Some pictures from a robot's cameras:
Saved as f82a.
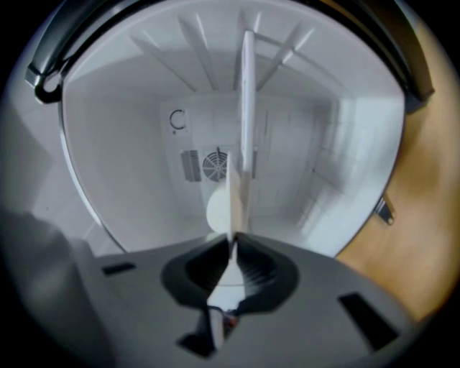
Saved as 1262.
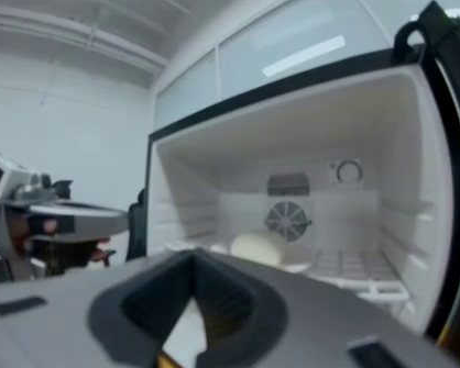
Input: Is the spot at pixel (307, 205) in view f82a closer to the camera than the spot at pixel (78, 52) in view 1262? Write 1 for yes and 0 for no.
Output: 1
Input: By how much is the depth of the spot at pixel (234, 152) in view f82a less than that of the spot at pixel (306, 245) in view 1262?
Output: 6.5 cm
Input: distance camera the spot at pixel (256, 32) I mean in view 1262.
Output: 92.2 cm
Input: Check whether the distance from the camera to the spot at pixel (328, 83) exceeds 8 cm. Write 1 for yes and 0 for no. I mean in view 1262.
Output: 1
